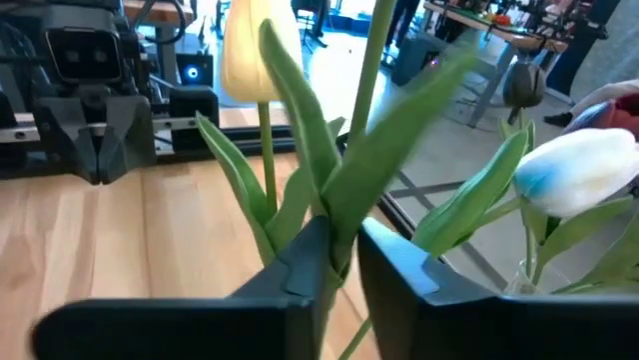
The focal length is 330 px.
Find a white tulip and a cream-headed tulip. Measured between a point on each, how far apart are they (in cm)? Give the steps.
White tulip: pixel (577, 169), depth ≈ 13.9 cm
Cream-headed tulip: pixel (247, 83), depth ≈ 13.7 cm
Offset across the image ≈ 14.7 cm
Depth offset = 13.9 - 13.7 = 0.2 cm
Total distance = sqrt(offset across the image^2 + depth offset^2) = sqrt(14.7^2 + 0.2^2) = 14.7 cm
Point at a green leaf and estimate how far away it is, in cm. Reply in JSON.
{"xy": [236, 168], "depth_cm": 15.7}
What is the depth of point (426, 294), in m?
0.06
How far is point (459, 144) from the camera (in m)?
2.70
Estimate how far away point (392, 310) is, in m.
0.07
